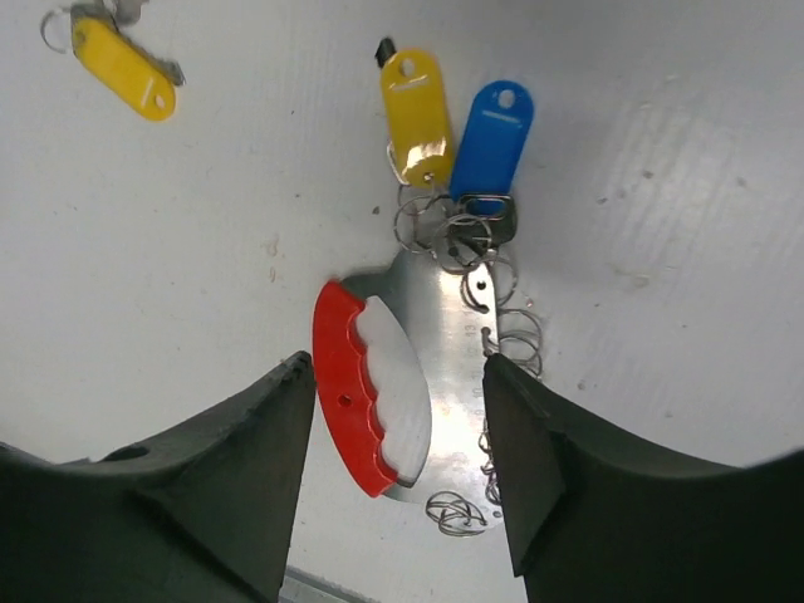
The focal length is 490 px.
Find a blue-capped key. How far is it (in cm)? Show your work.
Pixel: (500, 118)
Endpoints: (477, 194), (511, 81)
Apparent size = √((511 − 477)² + (194 − 81)²) = 118 px
Actual size ≈ 4.0 cm
Depth = focal length × actual size ÷ apparent size = 490 × 4.0 ÷ 118 = 16.6 cm
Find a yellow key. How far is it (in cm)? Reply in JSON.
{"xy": [102, 50], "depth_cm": 19.9}
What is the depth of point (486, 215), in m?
0.186
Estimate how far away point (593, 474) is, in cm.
6.5
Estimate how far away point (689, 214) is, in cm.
16.9
